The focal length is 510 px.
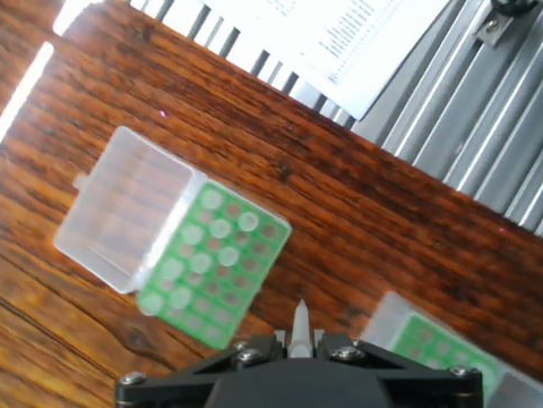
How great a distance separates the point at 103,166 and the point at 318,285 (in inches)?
10.17

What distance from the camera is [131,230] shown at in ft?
1.743

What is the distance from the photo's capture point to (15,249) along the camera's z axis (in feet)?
1.959

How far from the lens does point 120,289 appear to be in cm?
46.1

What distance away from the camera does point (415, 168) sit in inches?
22.29

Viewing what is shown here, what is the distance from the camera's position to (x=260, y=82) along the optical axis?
57.8cm

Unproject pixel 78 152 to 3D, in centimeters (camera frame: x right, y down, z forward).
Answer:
(-21.5, -5.8, 59.1)

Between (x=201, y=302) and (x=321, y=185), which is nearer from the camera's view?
(x=201, y=302)

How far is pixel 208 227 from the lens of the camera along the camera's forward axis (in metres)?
0.444

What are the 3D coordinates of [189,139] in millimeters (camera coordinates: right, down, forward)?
(-92, -72, 583)

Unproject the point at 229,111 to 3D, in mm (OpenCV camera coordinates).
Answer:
(-48, -104, 580)

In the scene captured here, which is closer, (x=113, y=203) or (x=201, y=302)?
(x=201, y=302)

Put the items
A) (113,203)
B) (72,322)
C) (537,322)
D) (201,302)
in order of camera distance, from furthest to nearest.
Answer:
(72,322) → (537,322) → (113,203) → (201,302)

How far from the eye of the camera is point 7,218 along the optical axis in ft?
1.960

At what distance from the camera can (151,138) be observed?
58.6 cm

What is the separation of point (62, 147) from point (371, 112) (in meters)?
0.349

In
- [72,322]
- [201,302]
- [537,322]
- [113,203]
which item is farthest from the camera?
[72,322]

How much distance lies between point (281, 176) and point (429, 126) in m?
0.177

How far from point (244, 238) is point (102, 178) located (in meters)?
0.151

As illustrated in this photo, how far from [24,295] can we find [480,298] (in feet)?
1.674

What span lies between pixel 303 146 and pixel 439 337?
252 millimetres

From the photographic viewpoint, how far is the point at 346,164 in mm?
571
